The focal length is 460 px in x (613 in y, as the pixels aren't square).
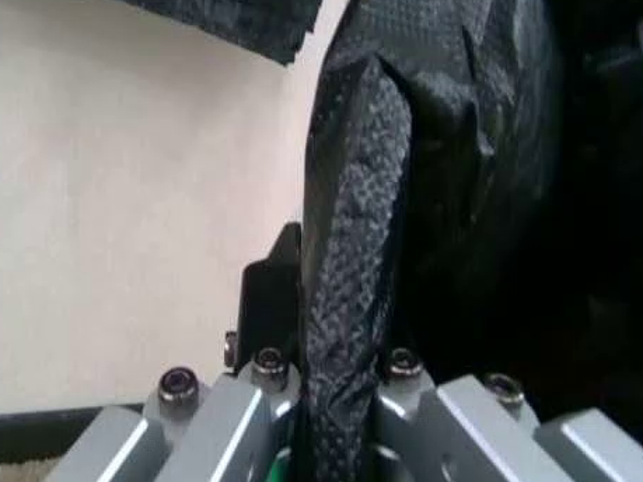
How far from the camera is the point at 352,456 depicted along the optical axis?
0.08 meters

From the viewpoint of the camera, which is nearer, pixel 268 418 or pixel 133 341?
pixel 268 418

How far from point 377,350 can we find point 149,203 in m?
0.40

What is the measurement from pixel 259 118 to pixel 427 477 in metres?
0.41

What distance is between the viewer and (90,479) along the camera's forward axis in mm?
64

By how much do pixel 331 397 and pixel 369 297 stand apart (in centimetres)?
1.7

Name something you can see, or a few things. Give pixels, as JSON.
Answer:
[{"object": "garbage bag", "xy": [356, 222]}]

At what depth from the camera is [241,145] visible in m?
0.47

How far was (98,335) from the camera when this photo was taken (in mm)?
473

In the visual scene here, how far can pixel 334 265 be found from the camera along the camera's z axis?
9.2 cm

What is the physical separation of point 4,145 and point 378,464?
0.40 metres

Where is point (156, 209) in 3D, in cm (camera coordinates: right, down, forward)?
(-16.9, -2.4, 44.9)

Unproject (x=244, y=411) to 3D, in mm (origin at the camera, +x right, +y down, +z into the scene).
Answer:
(-13, 21, 75)

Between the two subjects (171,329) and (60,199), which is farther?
(171,329)

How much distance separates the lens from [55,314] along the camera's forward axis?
438mm

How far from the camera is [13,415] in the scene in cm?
45.9

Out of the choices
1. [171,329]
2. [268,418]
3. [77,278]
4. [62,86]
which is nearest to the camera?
[268,418]

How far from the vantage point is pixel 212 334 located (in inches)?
21.57
